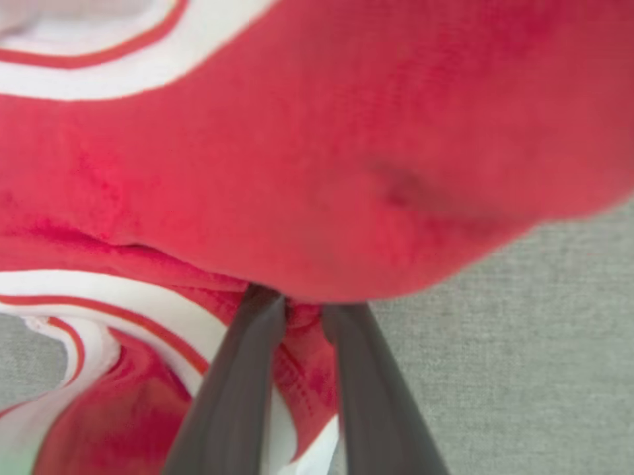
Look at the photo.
The surface at <107, 194> lies at roughly 90 millimeters from the camera.
As the crow flies, the surface at <49, 245> to the surface at <107, 194> is 26 millimeters.
Seen from the camera, the surface at <471, 407> lies at a depth of 109 millimeters.
Between the surface at <149, 147> and the surface at <177, 140>, the distance is 9 millimeters.
Relative to the camera, the surface at <149, 147> sits at a depth of 86 millimeters.
The surface at <49, 245> sits 93 millimeters from the camera.
